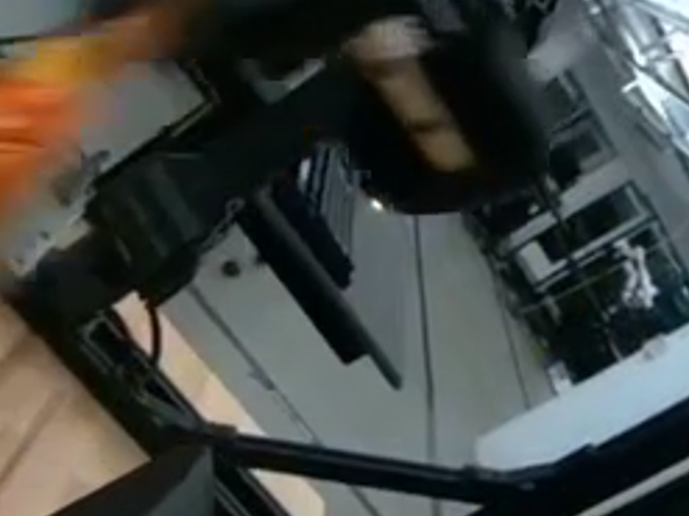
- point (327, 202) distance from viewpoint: 1.249 m.
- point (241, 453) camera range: 0.718 m.
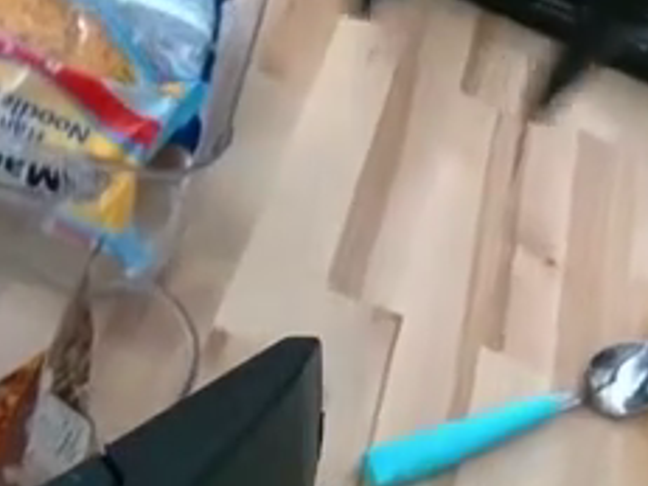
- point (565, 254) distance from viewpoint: 0.529 m.
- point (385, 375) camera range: 0.449 m.
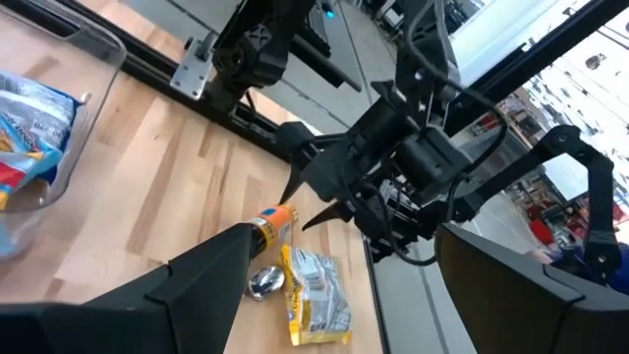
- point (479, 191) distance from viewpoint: 0.759 m.
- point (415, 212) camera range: 0.861 m.
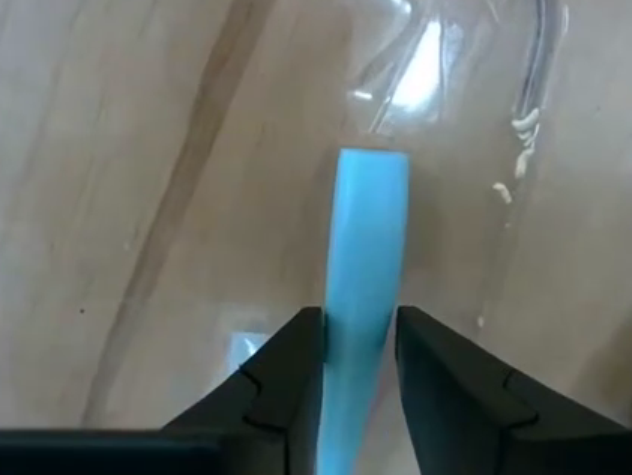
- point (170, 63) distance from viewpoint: 0.095 m.
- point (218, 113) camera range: 0.099 m.
